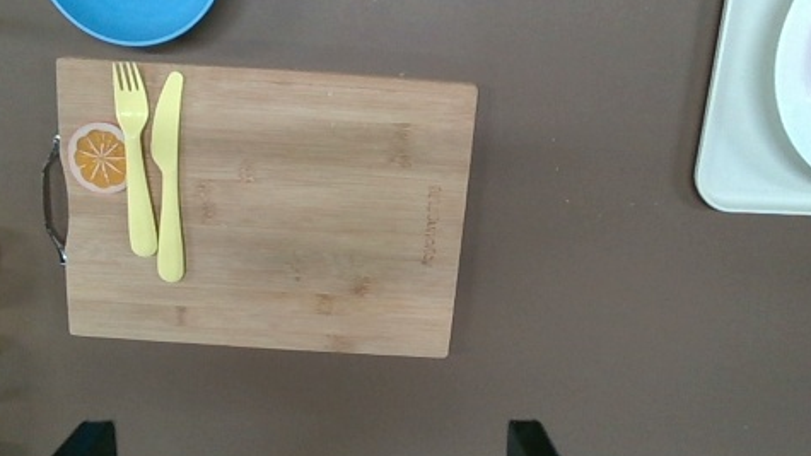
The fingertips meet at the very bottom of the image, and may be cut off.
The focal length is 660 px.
How big a vertical shift, in the gripper's frame, aims the gripper at the orange @ <98, 151>?
Options: up 57 millimeters | down 57 millimeters
up 57 millimeters
remaining gripper advance to the orange @ <98, 151>?
Options: 363 millimeters | 221 millimeters | 134 millimeters | 81 millimeters
363 millimeters
What side-to-side motion aligns the claw with the orange @ <98, 151>?
Options: right 194 millimeters | left 194 millimeters
left 194 millimeters
In this image, is the cutting board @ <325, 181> less than 500 millimeters from the tips of the fingers?
Options: Yes | No
Yes
